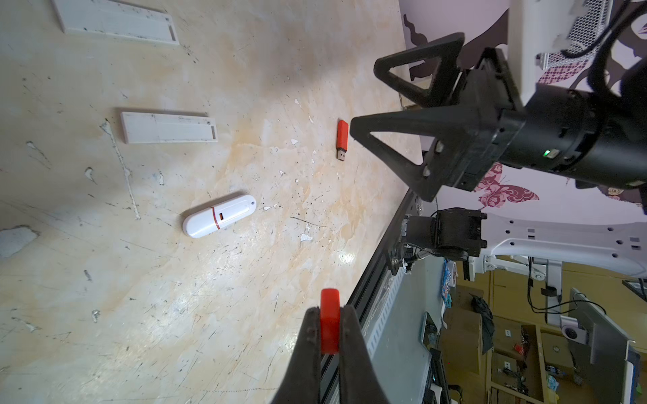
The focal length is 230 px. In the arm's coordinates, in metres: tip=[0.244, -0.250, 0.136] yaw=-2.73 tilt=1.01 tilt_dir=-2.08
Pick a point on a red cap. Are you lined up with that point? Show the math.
Red cap: pixel (329, 300)
Where the gripper would land if lowered straight down: (197, 273)
Offset right in the picture: about 0.000 m
Offset up in the picture: about 0.009 m (as if seen from straight overhead; perspective puts the point's pixel below the landing spot)
Picture right, in the arm's axes = (cos(yaw), sin(yaw)) = (cos(-2.73), sin(-2.73)) = (-0.916, -0.400)
Picture up, in the arm's axes = (-sin(yaw), cos(yaw)) = (0.400, -0.916)
Move = offset right * picture right + offset up * picture up = 0.000 * (-0.916, -0.400) + 0.009 * (0.400, -0.916) = (0.004, -0.008) m
New position = tip + move = (0.244, -0.250) + (0.004, -0.008) = (0.248, -0.258) m
Distance to move = sqrt(0.004^2 + (-0.008)^2) = 0.009 m
Lined up (within 0.02 m)? 0.009 < 0.02, so yes
